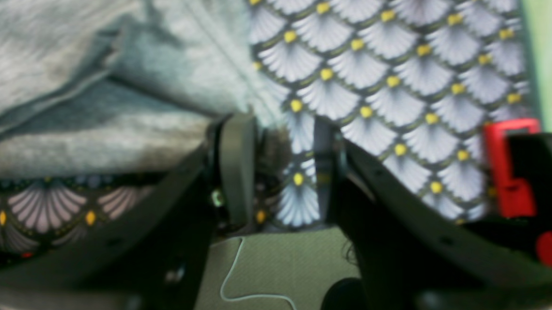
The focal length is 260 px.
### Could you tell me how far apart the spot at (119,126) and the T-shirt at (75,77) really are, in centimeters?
2.6cm

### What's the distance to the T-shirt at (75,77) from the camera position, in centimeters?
10.9cm

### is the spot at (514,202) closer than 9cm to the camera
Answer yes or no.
No

